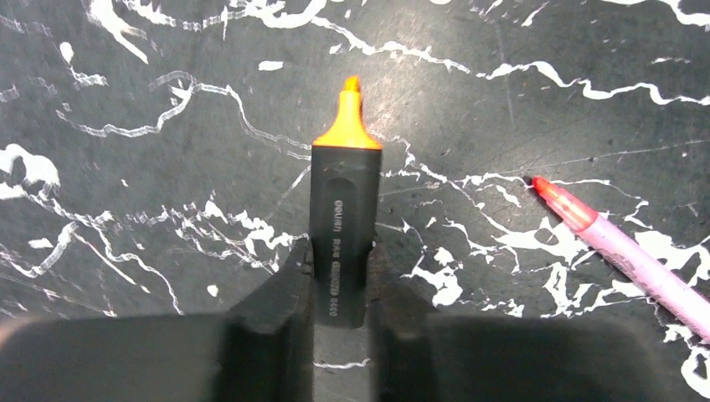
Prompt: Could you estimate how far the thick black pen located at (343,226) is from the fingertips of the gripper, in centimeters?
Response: Distance is 2.5 cm.

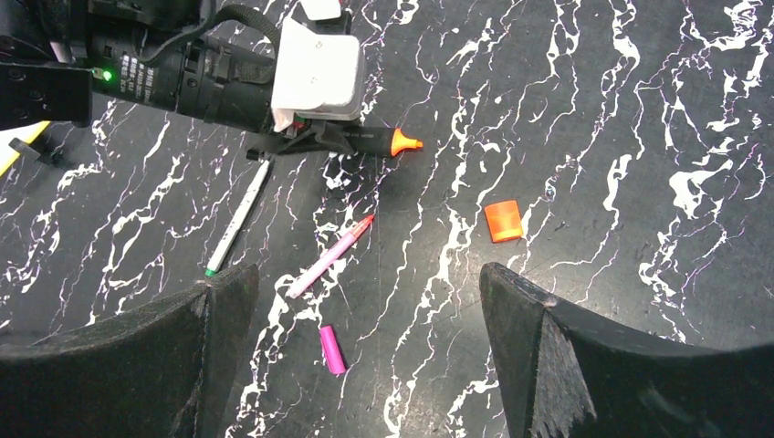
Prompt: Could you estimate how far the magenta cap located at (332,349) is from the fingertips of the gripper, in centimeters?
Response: Distance is 21.8 cm.

